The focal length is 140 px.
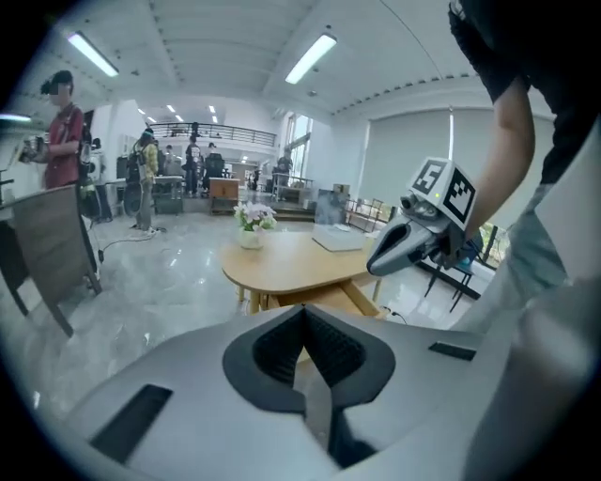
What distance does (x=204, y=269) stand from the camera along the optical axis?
3.602 feet

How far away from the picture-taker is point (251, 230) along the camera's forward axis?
23.78 inches

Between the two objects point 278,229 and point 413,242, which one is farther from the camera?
point 278,229

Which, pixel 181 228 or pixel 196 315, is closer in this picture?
pixel 196 315

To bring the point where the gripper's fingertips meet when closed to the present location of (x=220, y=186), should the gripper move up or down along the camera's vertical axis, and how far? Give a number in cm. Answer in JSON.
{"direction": "up", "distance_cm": 108.2}

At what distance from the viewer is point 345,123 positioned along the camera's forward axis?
2924mm

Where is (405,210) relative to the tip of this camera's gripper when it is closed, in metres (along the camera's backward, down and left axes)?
(-0.090, -0.097, -0.162)

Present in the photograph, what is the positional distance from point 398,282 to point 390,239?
61.88 inches

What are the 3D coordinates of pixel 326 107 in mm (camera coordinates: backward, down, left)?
(-2806, -3276, -638)

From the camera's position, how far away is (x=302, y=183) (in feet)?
14.46

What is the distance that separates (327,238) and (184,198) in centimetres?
340.0

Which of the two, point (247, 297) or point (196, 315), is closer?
point (196, 315)

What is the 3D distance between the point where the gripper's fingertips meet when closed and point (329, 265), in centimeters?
49.6

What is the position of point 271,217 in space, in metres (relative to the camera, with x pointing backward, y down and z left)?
(-0.620, -0.089, 0.129)

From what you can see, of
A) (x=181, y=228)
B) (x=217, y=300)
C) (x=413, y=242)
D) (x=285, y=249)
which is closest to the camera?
(x=413, y=242)

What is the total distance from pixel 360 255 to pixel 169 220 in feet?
10.08

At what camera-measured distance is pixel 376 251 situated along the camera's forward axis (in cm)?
21.3

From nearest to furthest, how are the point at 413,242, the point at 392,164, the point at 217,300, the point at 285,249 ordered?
the point at 413,242, the point at 285,249, the point at 217,300, the point at 392,164

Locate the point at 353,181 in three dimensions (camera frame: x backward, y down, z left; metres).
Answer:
(-2.990, -1.263, -1.191)

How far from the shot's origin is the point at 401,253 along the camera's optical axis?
0.543 ft

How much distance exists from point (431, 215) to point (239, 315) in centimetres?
96.6

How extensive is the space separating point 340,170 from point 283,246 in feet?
10.79

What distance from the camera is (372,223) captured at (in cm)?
263.6

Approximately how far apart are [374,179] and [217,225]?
3187 millimetres

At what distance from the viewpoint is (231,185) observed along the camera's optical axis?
2.65 metres

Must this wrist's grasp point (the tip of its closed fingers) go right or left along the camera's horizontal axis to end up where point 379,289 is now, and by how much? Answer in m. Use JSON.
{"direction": "right", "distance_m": 0.543}

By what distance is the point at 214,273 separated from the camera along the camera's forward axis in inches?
42.46
